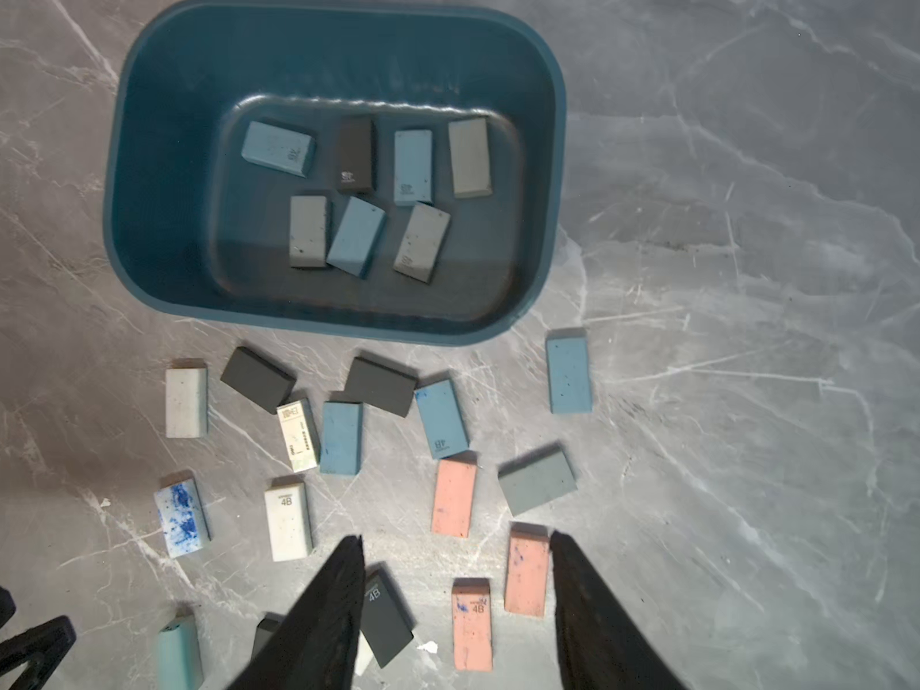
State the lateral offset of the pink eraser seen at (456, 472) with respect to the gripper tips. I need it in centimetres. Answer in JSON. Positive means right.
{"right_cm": -0.3}
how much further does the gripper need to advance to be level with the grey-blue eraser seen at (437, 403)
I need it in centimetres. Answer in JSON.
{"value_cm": 14.4}
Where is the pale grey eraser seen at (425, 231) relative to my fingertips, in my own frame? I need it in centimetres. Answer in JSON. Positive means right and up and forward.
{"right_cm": -2.3, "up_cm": 3.3, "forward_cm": 19.1}
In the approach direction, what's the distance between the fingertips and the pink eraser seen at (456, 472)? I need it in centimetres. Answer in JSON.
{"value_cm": 12.4}
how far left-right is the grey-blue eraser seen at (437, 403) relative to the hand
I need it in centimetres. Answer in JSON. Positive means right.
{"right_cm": -1.5}
